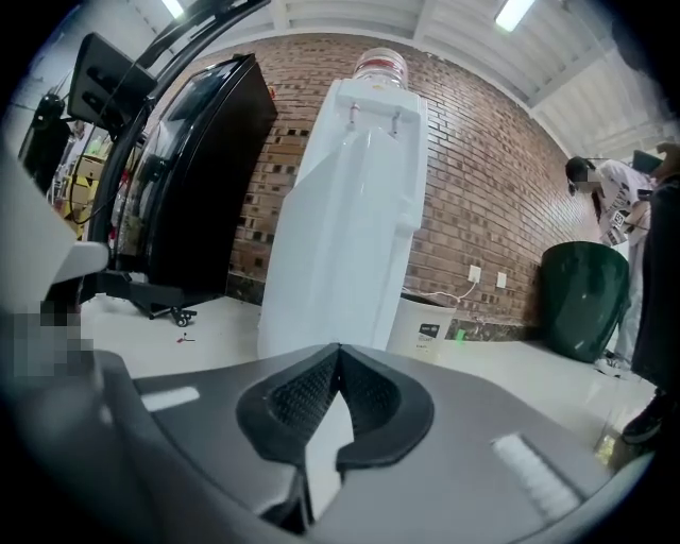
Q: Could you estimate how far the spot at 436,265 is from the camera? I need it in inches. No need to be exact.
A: 28 inches
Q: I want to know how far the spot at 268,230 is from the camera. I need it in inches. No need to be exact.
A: 28 inches
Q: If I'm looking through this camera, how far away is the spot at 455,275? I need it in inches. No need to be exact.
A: 29 inches
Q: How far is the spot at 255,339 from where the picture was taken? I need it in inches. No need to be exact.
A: 17 inches
